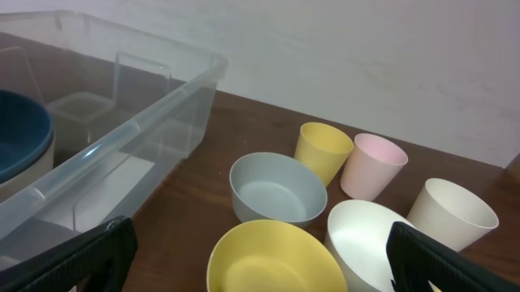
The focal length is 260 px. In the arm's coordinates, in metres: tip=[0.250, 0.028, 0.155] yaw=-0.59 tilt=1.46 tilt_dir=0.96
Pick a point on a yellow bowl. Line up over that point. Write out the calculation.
Yellow bowl: pixel (270, 258)
Where the gripper would land: below the picture
Error right in the picture ≈ 0.040 m
Error up in the picture ≈ 0.107 m
Picture right, in the arm's axes = (cos(yaw), sin(yaw)) = (cos(-0.59), sin(-0.59)) = (0.831, -0.556)
Picture up, in the arm's axes = (-sin(yaw), cos(yaw)) = (0.556, 0.831)
Move = error right × picture right + error up × picture up = 0.040 × (0.831, -0.556) + 0.107 × (0.556, 0.831) = (0.093, 0.067) m
Target = tip + move = (0.250, 0.028) + (0.093, 0.067) = (0.343, 0.095) m
Distance to move = √(0.093² + 0.067²) = 0.115 m
Lined up before moving (within 0.02 m)? 0.115 ≥ 0.02, so no
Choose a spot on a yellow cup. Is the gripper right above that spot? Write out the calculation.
Yellow cup: pixel (314, 153)
Where the gripper would land: below the picture
Error right in the picture ≈ 0.090 m
Error up in the picture ≈ 0.224 m
Picture right, in the arm's axes = (cos(yaw), sin(yaw)) = (cos(-0.59), sin(-0.59)) = (0.831, -0.556)
Picture up, in the arm's axes = (-sin(yaw), cos(yaw)) = (0.556, 0.831)
Move = error right × picture right + error up × picture up = 0.090 × (0.831, -0.556) + 0.224 × (0.556, 0.831) = (0.199, 0.136) m
Target = tip + move = (0.250, 0.028) + (0.199, 0.136) = (0.449, 0.164) m
Distance to move = √(0.199² + 0.136²) = 0.241 m
Lined up (within 0.02 m)? 0.241 ≥ 0.02, so no
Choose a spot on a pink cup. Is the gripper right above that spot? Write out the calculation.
Pink cup: pixel (376, 161)
Where the gripper would land: below the picture
Error right in the picture ≈ 0.171 m
Error up in the picture ≈ 0.219 m
Picture right, in the arm's axes = (cos(yaw), sin(yaw)) = (cos(-0.59), sin(-0.59)) = (0.831, -0.556)
Picture up, in the arm's axes = (-sin(yaw), cos(yaw)) = (0.556, 0.831)
Move = error right × picture right + error up × picture up = 0.171 × (0.831, -0.556) + 0.219 × (0.556, 0.831) = (0.264, 0.087) m
Target = tip + move = (0.250, 0.028) + (0.264, 0.087) = (0.514, 0.115) m
Distance to move = √(0.264² + 0.087²) = 0.278 m
Lined up (within 0.02 m)? 0.278 ≥ 0.02, so no
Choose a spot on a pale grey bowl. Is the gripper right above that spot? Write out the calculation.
Pale grey bowl: pixel (279, 194)
Where the gripper would land: below the picture
Error right in the picture ≈ 0.056 m
Error up in the picture ≈ 0.212 m
Picture right, in the arm's axes = (cos(yaw), sin(yaw)) = (cos(-0.59), sin(-0.59)) = (0.831, -0.556)
Picture up, in the arm's axes = (-sin(yaw), cos(yaw)) = (0.556, 0.831)
Move = error right × picture right + error up × picture up = 0.056 × (0.831, -0.556) + 0.212 × (0.556, 0.831) = (0.164, 0.145) m
Target = tip + move = (0.250, 0.028) + (0.164, 0.145) = (0.414, 0.173) m
Distance to move = √(0.164² + 0.145²) = 0.219 m
Lined up (within 0.02 m)? 0.219 ≥ 0.02, so no
